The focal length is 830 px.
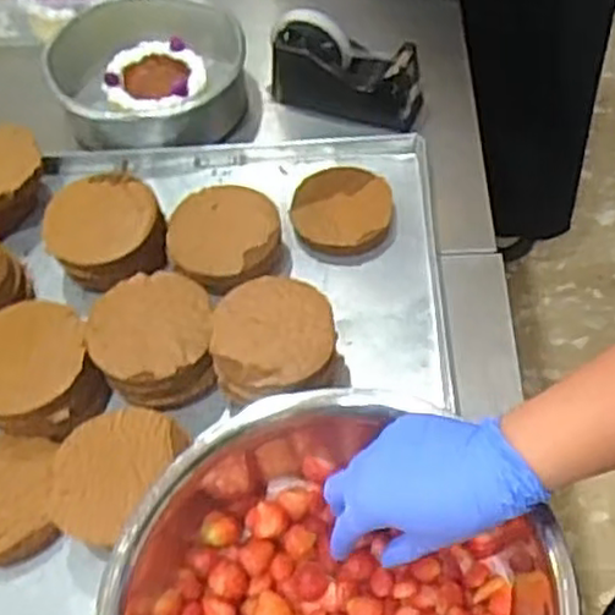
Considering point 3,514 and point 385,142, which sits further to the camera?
point 385,142

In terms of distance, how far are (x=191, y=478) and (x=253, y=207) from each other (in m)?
0.290

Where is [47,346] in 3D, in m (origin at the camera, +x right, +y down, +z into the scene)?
(-0.201, 0.030, 0.682)

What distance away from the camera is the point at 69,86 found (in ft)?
3.083

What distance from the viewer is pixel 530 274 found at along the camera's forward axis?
5.247 feet

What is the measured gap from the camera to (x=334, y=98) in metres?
0.886

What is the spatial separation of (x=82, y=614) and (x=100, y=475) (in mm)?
101

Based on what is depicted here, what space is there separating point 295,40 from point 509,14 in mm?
450

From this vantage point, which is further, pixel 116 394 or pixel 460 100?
pixel 460 100

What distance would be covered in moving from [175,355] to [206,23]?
0.432 meters

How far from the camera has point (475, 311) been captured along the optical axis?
717mm

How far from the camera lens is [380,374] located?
73.5 centimetres

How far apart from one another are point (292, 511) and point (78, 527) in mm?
149

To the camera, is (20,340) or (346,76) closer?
(20,340)

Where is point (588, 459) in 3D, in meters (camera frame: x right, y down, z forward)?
(0.154, 0.083, 0.444)

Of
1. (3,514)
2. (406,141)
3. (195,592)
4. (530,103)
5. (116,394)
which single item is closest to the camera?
(195,592)

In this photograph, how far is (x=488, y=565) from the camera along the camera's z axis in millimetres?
558

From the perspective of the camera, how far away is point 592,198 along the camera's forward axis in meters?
1.687

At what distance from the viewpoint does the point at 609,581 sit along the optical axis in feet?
4.064

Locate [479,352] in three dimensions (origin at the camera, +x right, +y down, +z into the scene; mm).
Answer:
(147, 38, 695)

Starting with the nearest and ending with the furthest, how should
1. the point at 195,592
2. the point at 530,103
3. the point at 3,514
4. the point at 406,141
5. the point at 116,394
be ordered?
the point at 195,592
the point at 3,514
the point at 116,394
the point at 406,141
the point at 530,103

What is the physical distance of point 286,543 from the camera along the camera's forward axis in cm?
58.8

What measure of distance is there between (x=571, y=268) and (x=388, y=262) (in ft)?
3.097
